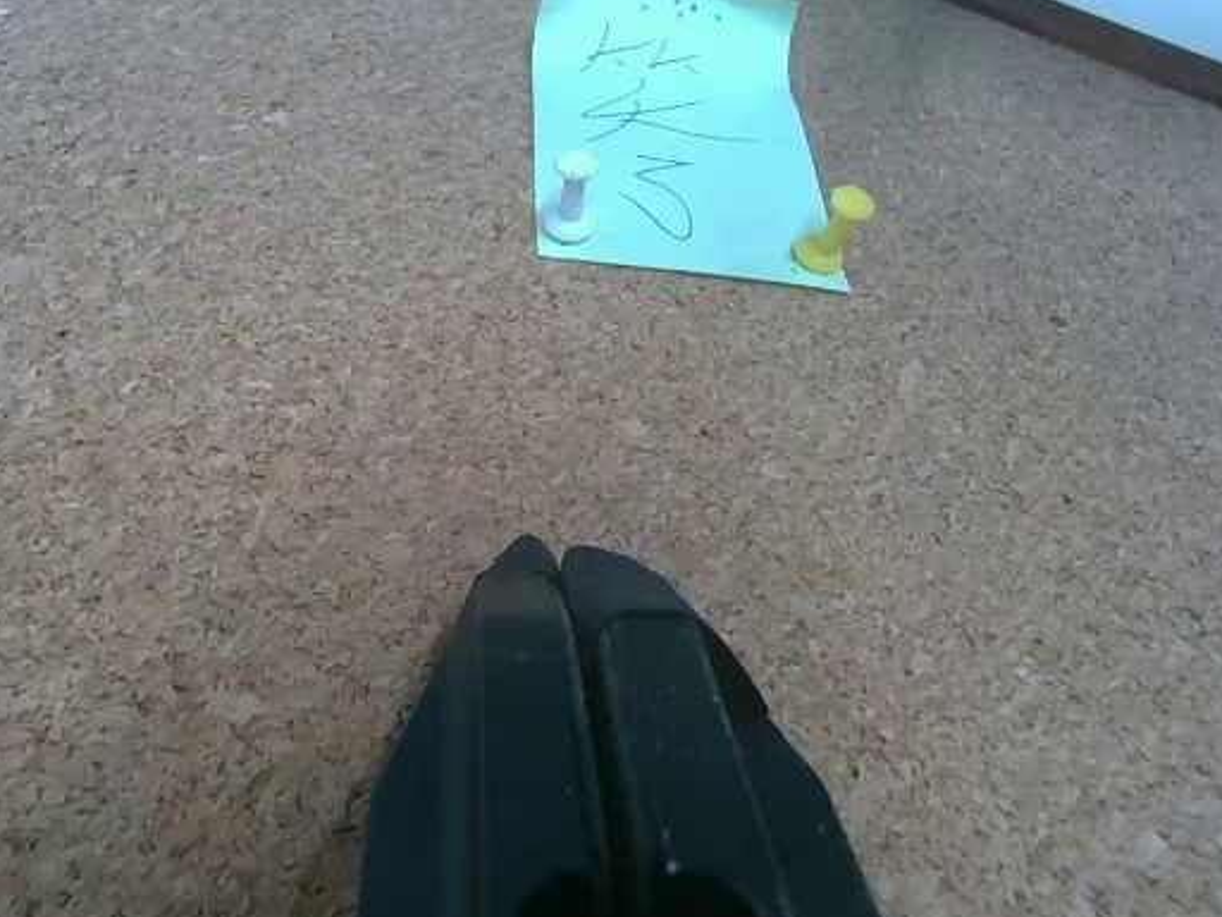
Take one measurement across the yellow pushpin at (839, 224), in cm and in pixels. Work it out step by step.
Physical size: about 1.5 cm
Opposite edges: (809, 270), (863, 189)
Size in the image = sqrt((863 - 809)^2 + (270 - 189)^2) = 97 px
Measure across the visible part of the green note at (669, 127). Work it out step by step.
Physical size: about 5.3 cm
Opposite edges: (535, 112), (807, 144)
Size in the image = sqrt((807 - 535)^2 + (144 - 112)^2) = 274 px
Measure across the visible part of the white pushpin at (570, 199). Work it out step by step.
Physical size: about 1.4 cm
Opposite edges: (565, 243), (576, 150)
Size in the image = sqrt((576 - 565)^2 + (243 - 150)^2) = 94 px
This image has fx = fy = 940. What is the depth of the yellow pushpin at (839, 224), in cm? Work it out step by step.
Depth = focal length * physical size / size in the image = 940 * 1.5 / 97 = 14.5 cm
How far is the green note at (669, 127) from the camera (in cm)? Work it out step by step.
Depth = focal length * physical size / size in the image = 940 * 5.3 / 274 = 18.2 cm
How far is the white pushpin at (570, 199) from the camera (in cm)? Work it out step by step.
Depth = focal length * physical size / size in the image = 940 * 1.4 / 94 = 14.0 cm
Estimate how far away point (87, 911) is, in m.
0.082
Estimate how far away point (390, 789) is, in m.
0.070
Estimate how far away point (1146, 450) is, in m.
0.135
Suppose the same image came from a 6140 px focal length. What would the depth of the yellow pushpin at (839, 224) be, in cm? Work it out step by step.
Depth = focal length * physical size / size in the image = 6140 * 1.5 / 97 = 94.9 cm
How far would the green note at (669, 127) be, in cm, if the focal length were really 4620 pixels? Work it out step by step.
Depth = focal length * physical size / size in the image = 4620 * 5.3 / 274 = 89.4 cm
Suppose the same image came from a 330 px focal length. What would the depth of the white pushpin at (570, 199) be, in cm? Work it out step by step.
Depth = focal length * physical size / size in the image = 330 * 1.4 / 94 = 4.9 cm
